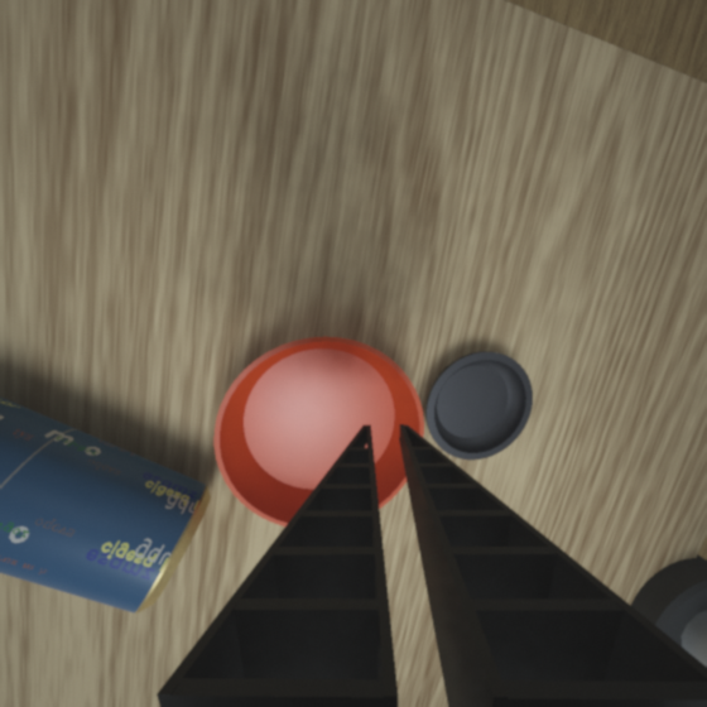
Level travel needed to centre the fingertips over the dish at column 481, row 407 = 7 centimetres
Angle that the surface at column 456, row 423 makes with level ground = 0°
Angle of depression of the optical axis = 75°
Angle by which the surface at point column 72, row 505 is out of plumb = 47°
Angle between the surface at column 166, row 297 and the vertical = 90°
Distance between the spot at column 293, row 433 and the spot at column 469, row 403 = 10 centimetres
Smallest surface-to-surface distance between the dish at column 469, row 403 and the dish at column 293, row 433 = 1 centimetre
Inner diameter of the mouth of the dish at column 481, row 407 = 6 centimetres
